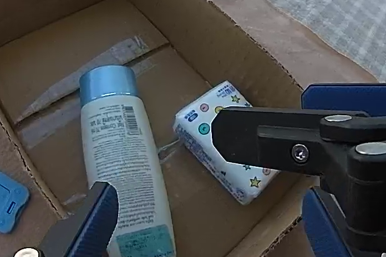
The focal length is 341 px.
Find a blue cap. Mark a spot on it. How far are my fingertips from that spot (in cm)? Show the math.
Where the fingertips would meet: at (209, 183), depth ≈ 13.1 cm
Blue cap: at (109, 82), depth ≈ 24.6 cm
Forward = object depth - fingertip depth = 24.6 - 13.1 = 11.5 cm
Right of the fingertips ≈ -7.5 cm
Down from the fingertips ≈ -4.4 cm
Straight-line distance = √(forward² + right² + down²) = √(11.5² + (-7.5)² + (-4.4)²) = 14.4 cm
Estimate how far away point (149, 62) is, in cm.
30.4
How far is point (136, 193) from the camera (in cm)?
20.3
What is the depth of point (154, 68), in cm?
30.2
